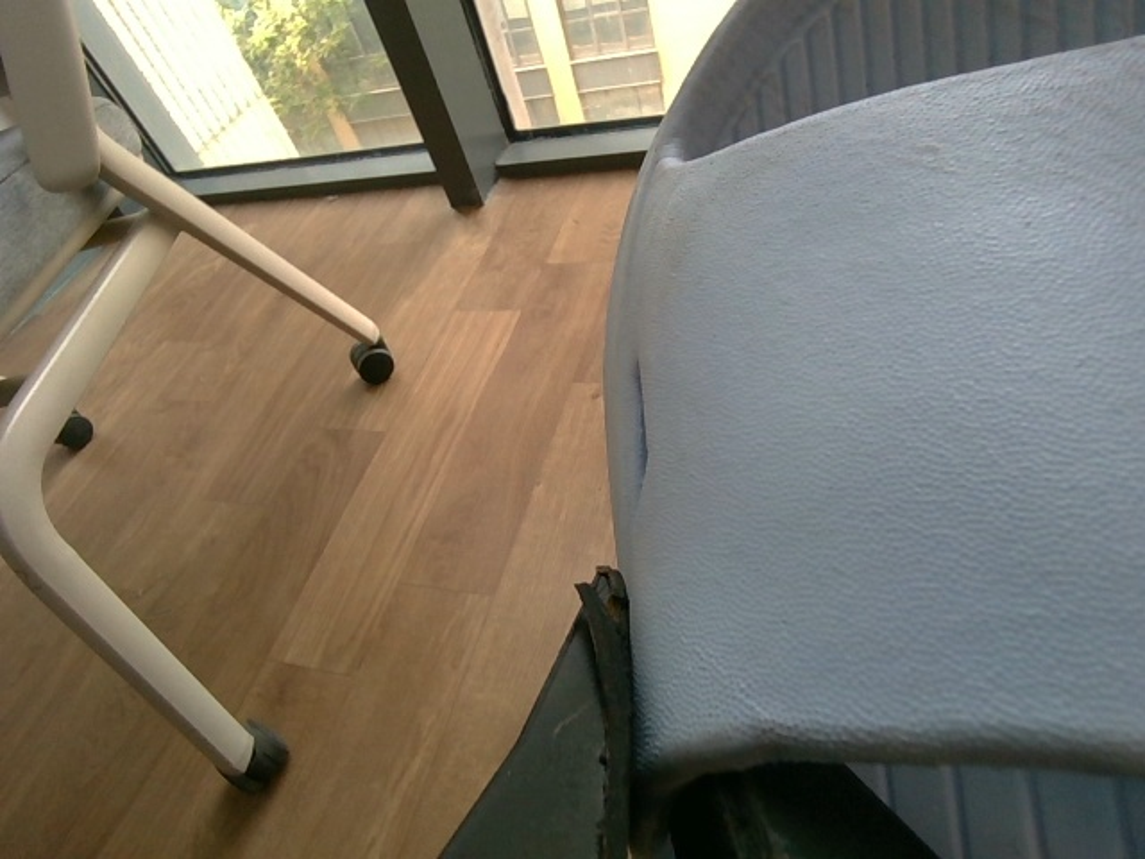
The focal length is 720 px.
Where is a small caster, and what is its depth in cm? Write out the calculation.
Position in the image: (371, 358)
Endpoints: (364, 342), (384, 382)
Span in pixels = √((384 − 364)² + (382 − 342)²) = 45 px
True span ≈ 5.8 cm
Depth = focal length × true span ÷ span in pixels = 720 × 5.8 ÷ 45 = 92.8 cm
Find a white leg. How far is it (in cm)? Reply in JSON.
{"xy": [120, 170], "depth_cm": 55.6}
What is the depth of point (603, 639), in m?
0.072
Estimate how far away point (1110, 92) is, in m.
0.068
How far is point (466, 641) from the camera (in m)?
0.669
